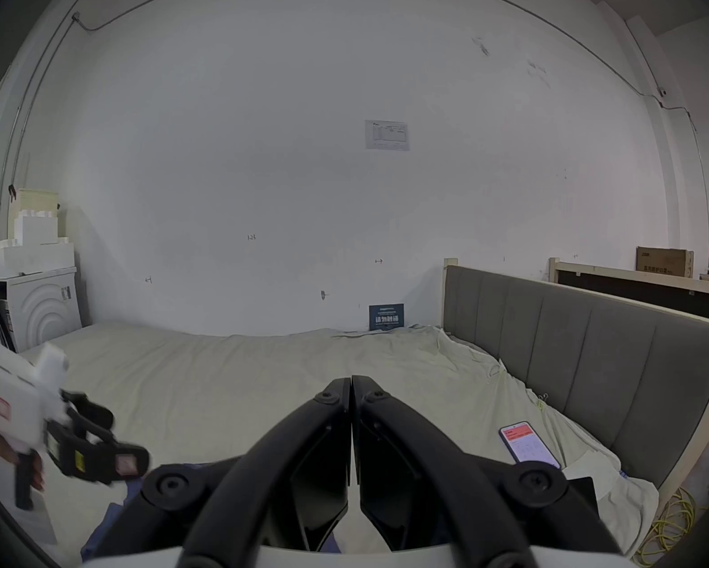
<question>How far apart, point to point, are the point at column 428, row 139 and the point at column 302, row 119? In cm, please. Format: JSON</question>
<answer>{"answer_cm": 65.0}</answer>
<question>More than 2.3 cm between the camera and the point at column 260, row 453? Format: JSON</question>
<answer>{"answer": true}</answer>
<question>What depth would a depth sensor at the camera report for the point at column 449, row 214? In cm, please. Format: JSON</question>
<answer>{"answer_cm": 121.4}</answer>
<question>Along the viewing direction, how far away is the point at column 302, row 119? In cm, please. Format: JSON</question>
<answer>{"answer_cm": 106.8}</answer>
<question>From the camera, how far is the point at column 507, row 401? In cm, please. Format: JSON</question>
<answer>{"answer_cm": 52.1}</answer>
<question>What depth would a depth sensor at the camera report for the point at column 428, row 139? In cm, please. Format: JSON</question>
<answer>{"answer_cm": 114.4}</answer>
